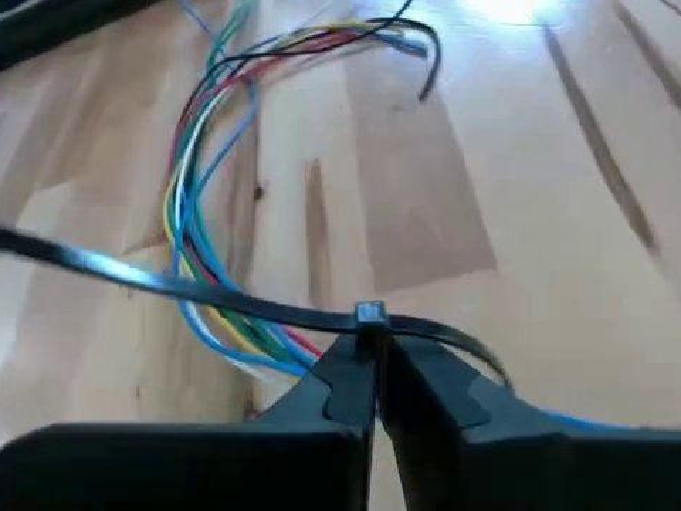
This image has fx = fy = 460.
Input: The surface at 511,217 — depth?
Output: 6.4 in.
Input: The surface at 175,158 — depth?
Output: 10.5 in.
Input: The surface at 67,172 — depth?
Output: 11.8 in.
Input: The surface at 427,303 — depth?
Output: 6.2 in.
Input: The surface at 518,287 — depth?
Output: 5.9 in.
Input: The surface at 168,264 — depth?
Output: 8.5 in.
